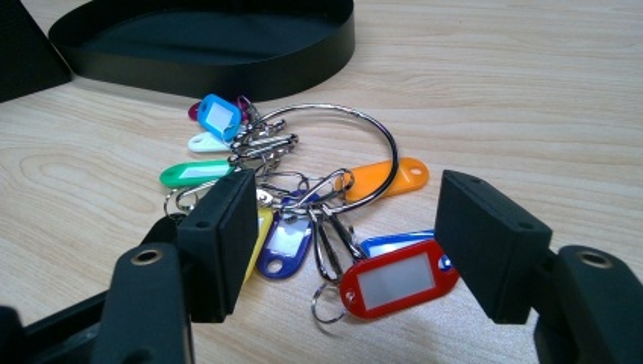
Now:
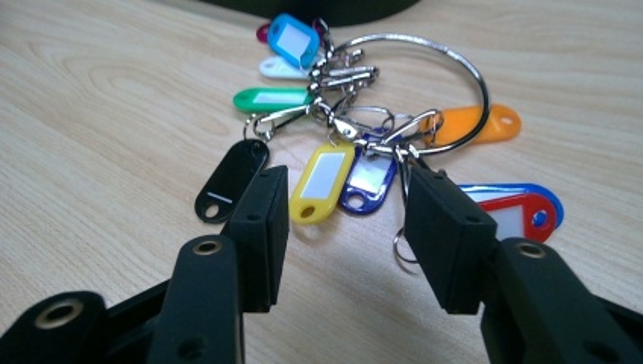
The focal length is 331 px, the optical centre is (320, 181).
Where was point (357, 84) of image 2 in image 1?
[276, 151]
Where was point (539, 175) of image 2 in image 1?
hidden
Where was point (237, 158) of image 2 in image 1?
[158, 234]
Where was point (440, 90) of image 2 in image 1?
[356, 149]
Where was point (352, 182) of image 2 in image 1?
[271, 247]
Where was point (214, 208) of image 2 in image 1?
hidden
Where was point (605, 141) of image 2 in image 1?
[503, 182]
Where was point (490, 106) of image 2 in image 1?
[399, 160]
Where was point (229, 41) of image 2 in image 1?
[163, 122]
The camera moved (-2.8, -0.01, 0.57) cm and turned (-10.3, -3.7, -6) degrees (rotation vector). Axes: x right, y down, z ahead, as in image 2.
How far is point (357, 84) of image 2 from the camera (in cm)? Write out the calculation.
Same point in image 1: (276, 151)
Lens distortion: small
Without the rotation = (276, 151) rotated by (10.3, 3.7, 6) degrees = (303, 86)
Parallax in x = 303 − 357 = -54 px
Pixels from centre = 303 − 320 = -17 px
Depth = (focal length × move right − pixels from centre × move ahead) / parallax = (331 × (-2.8) − (-17) × 0.57) / (-54) = (-926.8 − (-9.69)) / (-54) = -917.11 / (-54) = 17.0 cm
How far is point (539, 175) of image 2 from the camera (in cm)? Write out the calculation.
Same point in image 1: hidden, so can't triangulate
Depth ≈ 14.3 cm
